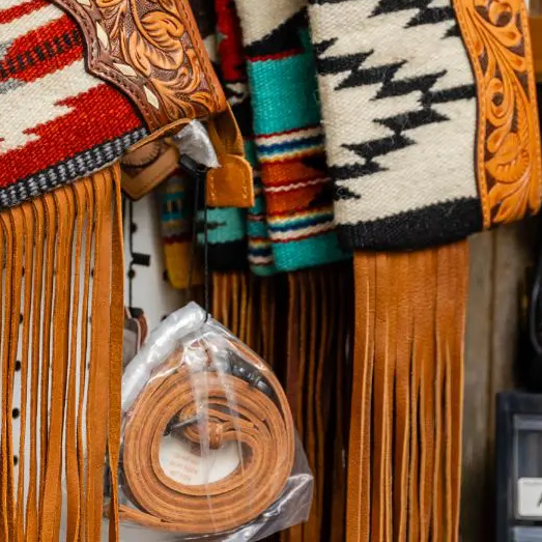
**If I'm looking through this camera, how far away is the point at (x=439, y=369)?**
approximately 107.1 centimeters

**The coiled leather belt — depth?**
approximately 105.1 centimeters

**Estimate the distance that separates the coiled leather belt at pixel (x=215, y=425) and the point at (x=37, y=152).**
approximately 19.0 centimeters

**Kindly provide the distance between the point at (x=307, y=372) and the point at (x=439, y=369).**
approximately 8.1 centimeters

